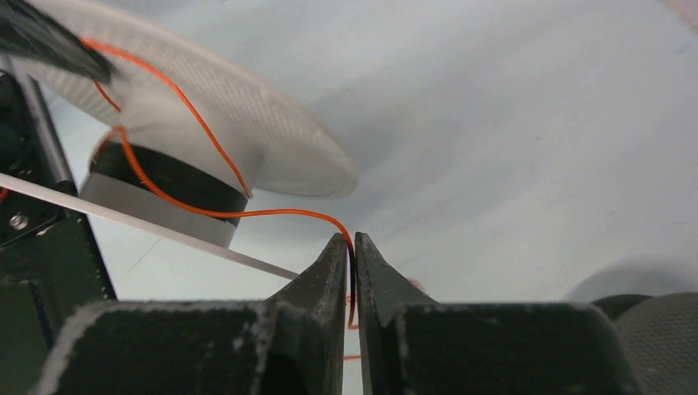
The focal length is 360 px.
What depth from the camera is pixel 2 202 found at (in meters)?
0.357

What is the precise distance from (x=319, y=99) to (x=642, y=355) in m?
0.369

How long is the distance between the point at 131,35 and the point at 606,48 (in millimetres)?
497

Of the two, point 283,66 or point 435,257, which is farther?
point 283,66

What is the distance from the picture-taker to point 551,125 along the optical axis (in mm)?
389

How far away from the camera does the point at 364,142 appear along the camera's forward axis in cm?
38.5

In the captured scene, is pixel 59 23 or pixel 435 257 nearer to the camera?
pixel 59 23

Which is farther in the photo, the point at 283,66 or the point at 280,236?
the point at 283,66

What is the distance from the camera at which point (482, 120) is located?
1.285ft

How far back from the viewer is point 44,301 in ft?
1.108

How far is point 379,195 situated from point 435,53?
0.190m

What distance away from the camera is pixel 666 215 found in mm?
359

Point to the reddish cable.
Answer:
[276,213]

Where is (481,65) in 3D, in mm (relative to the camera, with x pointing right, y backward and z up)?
(151, -413, 157)

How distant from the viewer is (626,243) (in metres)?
0.350

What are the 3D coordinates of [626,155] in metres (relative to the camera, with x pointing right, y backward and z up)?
(0.297, -0.379, 0.047)

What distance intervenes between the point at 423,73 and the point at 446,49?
0.045 meters

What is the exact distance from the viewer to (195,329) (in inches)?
1.30
